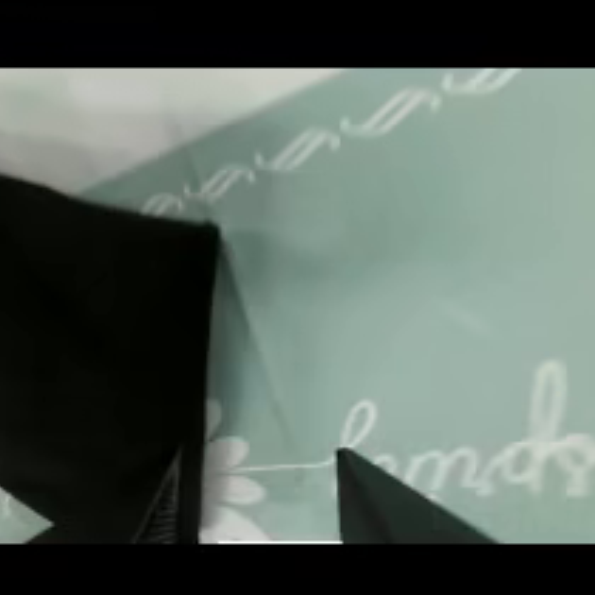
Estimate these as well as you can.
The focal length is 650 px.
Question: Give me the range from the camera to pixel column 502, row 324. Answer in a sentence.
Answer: The image puts pixel column 502, row 324 at a depth of 22.0 centimeters.

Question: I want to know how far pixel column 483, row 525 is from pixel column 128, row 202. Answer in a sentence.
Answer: The real-world distance between pixel column 483, row 525 and pixel column 128, row 202 is approximately 19.5 centimeters.

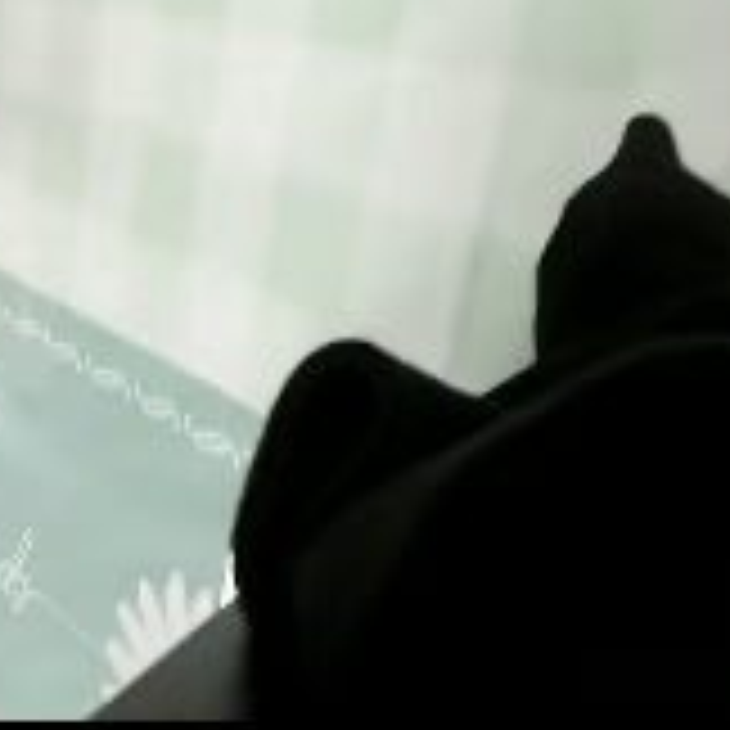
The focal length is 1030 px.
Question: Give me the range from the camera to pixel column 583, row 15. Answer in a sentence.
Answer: The image puts pixel column 583, row 15 at a depth of 25.8 centimeters.

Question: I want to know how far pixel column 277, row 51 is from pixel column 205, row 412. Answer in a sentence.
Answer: The real-world distance between pixel column 277, row 51 and pixel column 205, row 412 is approximately 12.5 centimeters.

